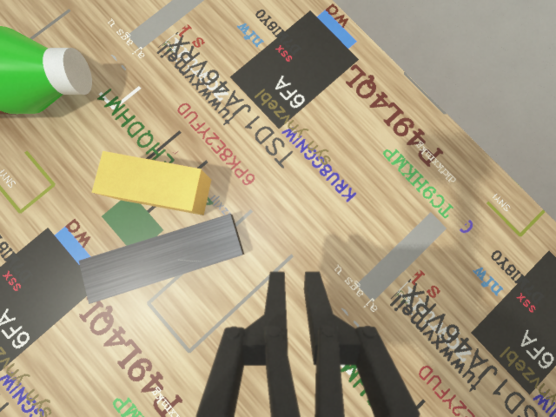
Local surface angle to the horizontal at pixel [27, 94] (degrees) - 74°
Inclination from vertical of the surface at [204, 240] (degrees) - 90°
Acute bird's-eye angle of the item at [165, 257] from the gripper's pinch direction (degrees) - 18°
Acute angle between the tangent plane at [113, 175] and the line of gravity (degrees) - 90°
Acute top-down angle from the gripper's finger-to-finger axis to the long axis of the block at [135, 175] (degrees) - 10°
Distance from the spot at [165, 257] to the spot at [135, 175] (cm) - 6.1 centimeters
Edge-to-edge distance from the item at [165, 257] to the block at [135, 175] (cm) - 0.6 centimeters
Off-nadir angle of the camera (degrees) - 7°
